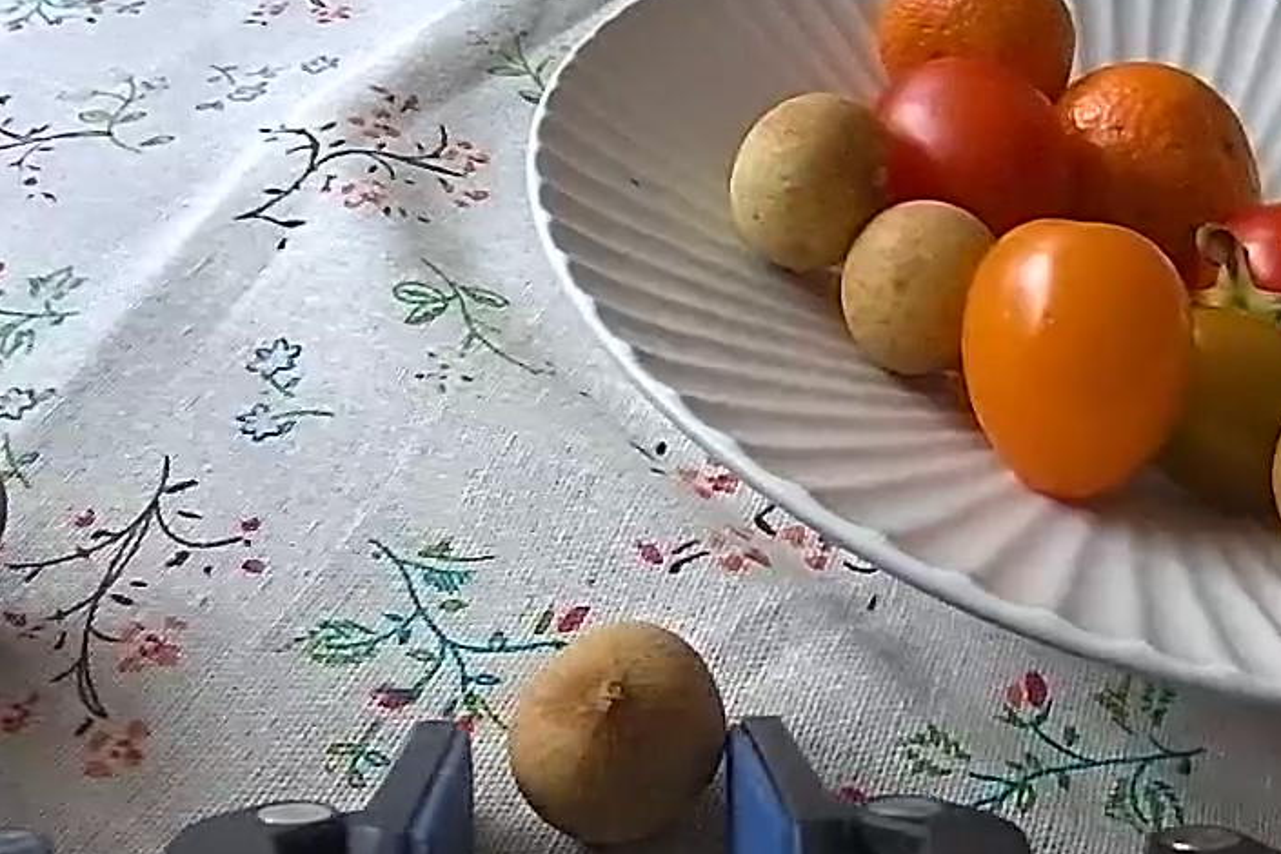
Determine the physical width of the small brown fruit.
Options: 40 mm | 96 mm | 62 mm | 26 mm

26 mm

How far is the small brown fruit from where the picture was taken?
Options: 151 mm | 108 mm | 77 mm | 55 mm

151 mm

